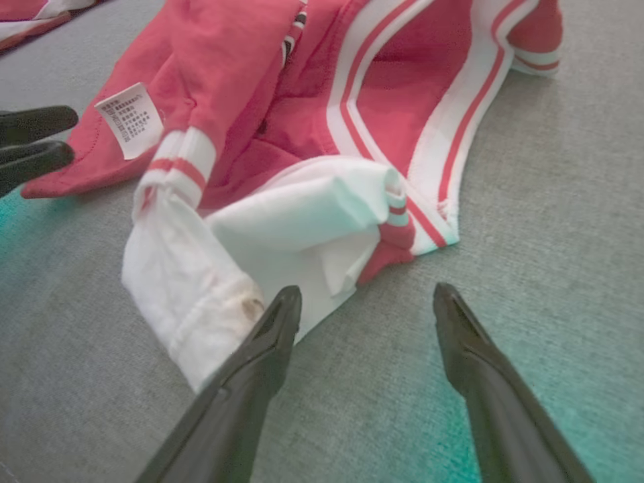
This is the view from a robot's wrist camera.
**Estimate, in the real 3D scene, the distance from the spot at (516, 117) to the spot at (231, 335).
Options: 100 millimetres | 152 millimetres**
152 millimetres

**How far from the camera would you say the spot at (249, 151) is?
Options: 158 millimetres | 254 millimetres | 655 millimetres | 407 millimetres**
158 millimetres

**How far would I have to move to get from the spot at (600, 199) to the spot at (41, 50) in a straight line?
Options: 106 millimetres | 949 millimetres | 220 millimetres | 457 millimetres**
457 millimetres

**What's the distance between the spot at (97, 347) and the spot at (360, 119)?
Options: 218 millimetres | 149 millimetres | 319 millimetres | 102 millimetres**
149 millimetres

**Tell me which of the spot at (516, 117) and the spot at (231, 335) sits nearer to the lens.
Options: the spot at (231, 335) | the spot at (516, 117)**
the spot at (231, 335)

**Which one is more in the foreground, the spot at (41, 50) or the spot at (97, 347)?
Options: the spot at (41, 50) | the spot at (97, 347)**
the spot at (97, 347)

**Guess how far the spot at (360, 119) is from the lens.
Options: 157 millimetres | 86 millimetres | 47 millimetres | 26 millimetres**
157 millimetres

